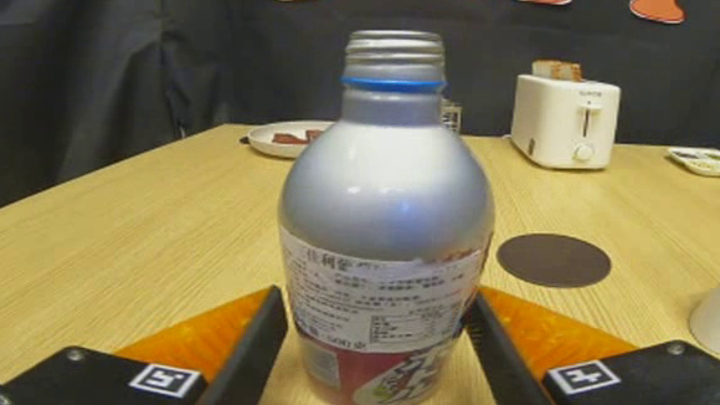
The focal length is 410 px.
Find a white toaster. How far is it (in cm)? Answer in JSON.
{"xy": [565, 121], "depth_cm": 52.6}
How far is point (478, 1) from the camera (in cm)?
78.4
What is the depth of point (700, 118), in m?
0.684
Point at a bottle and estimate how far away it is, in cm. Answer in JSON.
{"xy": [386, 225], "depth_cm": 10.9}
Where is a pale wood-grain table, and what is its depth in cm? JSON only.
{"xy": [117, 251], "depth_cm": 30.0}
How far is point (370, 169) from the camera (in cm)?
11.3
